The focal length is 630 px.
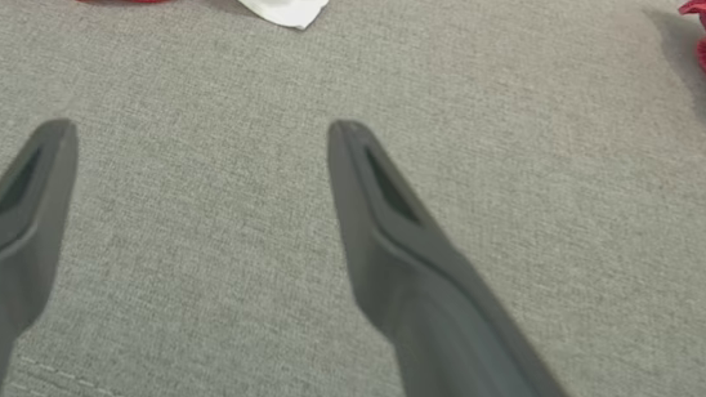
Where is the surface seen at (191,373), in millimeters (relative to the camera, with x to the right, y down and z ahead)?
(-51, 56, 204)

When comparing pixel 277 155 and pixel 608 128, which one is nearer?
pixel 277 155

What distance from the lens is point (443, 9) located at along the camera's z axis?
34.5cm

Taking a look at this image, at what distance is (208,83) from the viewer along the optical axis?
0.846ft

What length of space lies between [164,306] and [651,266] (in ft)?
0.603

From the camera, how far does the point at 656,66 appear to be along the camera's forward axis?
1.202 feet

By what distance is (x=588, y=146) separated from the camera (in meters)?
0.306

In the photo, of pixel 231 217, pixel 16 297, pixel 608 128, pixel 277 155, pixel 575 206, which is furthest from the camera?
pixel 608 128

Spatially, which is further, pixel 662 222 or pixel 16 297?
pixel 662 222

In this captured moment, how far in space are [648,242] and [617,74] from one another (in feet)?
0.348

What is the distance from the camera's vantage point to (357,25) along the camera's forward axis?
31.3 centimetres

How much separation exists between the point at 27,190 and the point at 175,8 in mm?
224

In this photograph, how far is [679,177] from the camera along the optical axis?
0.311m

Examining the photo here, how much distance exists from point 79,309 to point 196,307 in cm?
3.9

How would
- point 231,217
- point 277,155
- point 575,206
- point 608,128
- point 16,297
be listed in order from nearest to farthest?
point 16,297, point 231,217, point 277,155, point 575,206, point 608,128

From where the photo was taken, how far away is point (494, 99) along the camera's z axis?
0.306 metres

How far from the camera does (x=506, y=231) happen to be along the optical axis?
264 mm

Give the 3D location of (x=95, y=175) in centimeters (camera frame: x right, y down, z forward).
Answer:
(-9.2, -0.7, 21.8)

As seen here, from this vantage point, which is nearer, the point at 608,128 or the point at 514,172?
the point at 514,172

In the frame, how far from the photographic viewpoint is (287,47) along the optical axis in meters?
0.288

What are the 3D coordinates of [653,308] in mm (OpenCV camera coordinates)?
(104, 38, 265)

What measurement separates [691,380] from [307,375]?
132mm

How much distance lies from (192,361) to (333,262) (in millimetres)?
60
